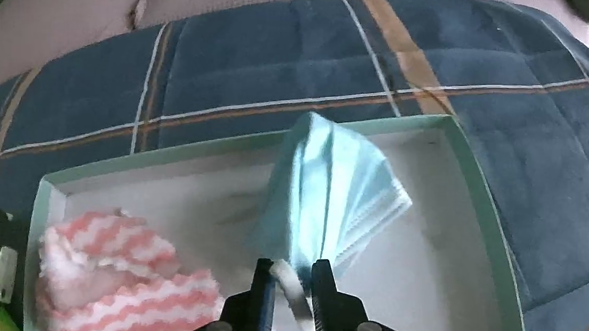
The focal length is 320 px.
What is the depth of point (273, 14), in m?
0.291
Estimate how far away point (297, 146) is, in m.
0.157
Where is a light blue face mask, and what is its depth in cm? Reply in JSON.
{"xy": [334, 191], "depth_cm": 15.0}
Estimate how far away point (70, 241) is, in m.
0.142
